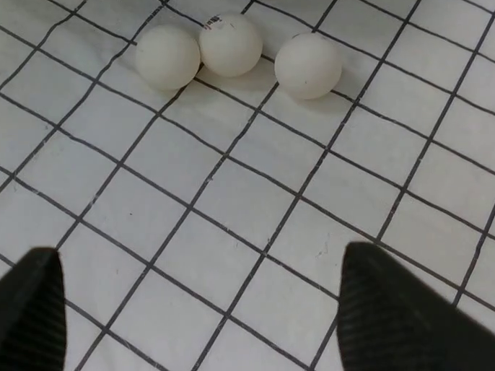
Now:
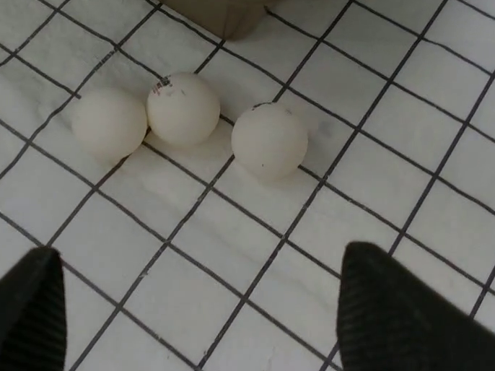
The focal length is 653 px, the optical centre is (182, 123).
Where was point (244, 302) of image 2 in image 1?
[299, 199]
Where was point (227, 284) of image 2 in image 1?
[282, 185]
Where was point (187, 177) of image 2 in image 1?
[237, 104]
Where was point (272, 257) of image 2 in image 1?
[318, 164]
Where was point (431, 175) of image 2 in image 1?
[449, 94]
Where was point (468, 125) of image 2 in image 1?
[477, 53]
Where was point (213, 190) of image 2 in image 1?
[261, 113]
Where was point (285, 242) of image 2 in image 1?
[328, 151]
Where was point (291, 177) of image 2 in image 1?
[328, 98]
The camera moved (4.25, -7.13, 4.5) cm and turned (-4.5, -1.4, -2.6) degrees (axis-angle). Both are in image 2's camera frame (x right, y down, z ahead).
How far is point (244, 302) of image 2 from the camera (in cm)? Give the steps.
Match in image 1: (299, 199)
Lens distortion: small
Without the rotation = (299, 199) rotated by (4.5, 1.4, 2.6) degrees = (312, 153)
Parallax in y = 153 - 302 = -149 px
Pixels from centre = 153 - 123 = 30 px
Depth = (focal length * move down - pixels from centre * move ahead) / parallax = (653 * (-7.13) - 30 * 4.5) / (-149) = (-4655.89 - 135) / (-149) = -4790.89 / (-149) = 32.2 cm
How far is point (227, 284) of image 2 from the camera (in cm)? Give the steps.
Match in image 1: (282, 185)
Lens distortion: small
Without the rotation = (282, 185) rotated by (4.5, 1.4, 2.6) degrees = (296, 139)
Parallax in y = 139 - 284 = -145 px
Pixels from centre = 139 - 123 = 16 px
Depth = (focal length * move down - pixels from centre * move ahead) / parallax = (653 * (-7.13) - 16 * 4.5) / (-145) = (-4655.89 - 72) / (-145) = -4727.89 / (-145) = 32.6 cm
